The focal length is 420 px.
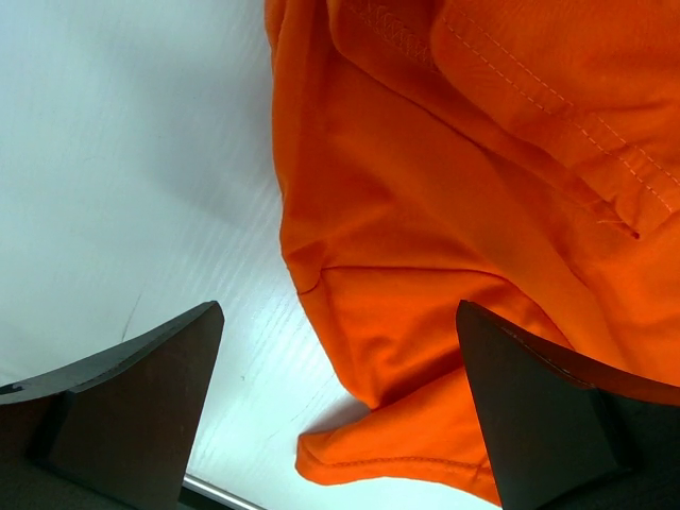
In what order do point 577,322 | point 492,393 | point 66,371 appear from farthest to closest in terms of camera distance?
point 577,322 > point 492,393 > point 66,371

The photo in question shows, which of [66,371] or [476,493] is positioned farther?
[476,493]

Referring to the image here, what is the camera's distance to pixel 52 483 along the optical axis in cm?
6.6

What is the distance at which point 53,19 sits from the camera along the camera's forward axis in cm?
14.6

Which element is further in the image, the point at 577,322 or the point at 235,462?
the point at 235,462

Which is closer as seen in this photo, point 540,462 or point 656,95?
point 540,462

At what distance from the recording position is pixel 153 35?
145 millimetres

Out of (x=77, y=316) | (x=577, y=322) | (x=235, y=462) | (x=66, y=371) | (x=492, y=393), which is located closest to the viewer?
(x=66, y=371)

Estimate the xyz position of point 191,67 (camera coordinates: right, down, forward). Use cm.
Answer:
(-5.4, -7.0, 14.8)

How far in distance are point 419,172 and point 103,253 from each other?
14.8cm

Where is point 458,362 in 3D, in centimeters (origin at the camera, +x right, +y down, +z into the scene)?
(5.3, 4.6, 18.9)

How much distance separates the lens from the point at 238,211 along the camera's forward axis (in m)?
0.173

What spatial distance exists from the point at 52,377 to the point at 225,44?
117 mm

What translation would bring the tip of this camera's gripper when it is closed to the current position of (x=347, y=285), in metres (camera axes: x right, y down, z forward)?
(0.004, -0.007, 0.025)

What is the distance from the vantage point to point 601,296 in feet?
0.543

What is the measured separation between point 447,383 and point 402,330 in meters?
0.032

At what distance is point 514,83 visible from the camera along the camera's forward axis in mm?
133

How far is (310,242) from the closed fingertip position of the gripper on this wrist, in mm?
27

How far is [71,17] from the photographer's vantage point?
0.477 feet

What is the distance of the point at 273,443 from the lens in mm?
241

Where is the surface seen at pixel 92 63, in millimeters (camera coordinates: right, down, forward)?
(-92, -73, 152)

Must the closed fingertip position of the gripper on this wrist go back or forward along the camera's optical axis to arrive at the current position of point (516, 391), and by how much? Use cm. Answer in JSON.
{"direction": "back", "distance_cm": 4.9}

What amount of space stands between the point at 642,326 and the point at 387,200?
0.121 meters

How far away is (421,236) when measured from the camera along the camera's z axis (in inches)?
6.37

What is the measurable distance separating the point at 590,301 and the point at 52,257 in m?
0.239

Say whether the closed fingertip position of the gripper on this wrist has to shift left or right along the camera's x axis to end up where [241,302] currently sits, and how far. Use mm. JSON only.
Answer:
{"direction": "left", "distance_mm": 46}
